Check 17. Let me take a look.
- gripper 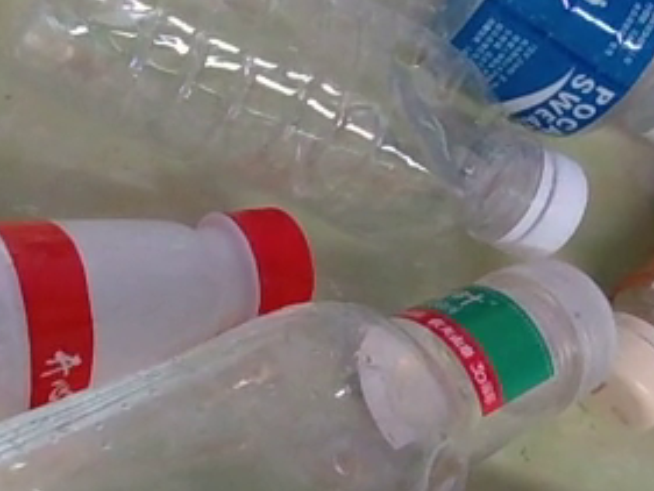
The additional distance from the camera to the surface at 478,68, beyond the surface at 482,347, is 4.6 cm.
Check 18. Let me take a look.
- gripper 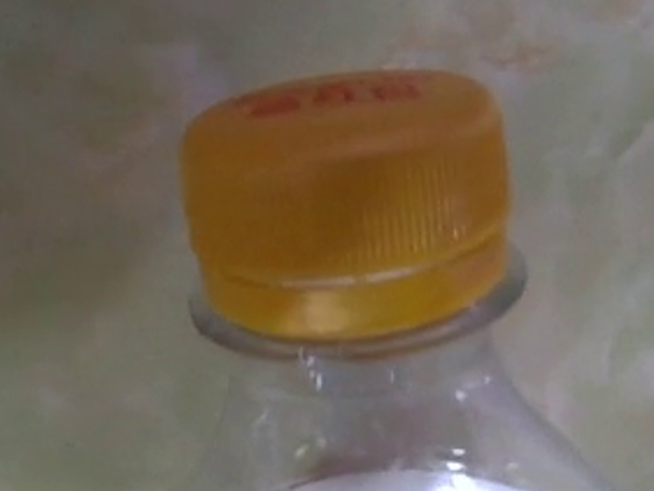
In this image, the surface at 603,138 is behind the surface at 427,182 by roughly 8.4 cm.
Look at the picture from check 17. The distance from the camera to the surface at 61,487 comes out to 14.3 cm.
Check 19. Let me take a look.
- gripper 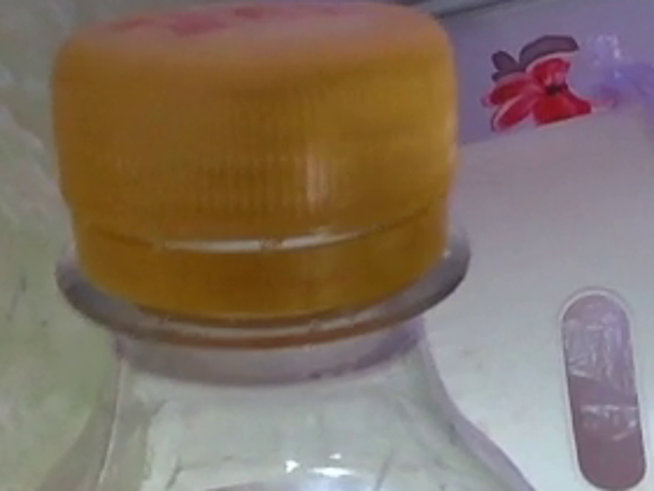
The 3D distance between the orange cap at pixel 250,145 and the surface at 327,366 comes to 1.9 cm.
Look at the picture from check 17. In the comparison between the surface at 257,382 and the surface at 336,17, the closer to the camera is the surface at 257,382.
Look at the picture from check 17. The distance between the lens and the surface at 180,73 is 20.5 cm.
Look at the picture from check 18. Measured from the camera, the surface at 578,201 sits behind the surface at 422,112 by 8.1 cm.
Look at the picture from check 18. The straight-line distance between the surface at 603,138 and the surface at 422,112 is 9.1 cm.
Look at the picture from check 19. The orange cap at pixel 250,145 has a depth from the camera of 6.6 cm.
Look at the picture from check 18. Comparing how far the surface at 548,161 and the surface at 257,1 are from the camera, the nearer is the surface at 257,1.
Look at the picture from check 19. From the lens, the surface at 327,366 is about 7.4 cm away.
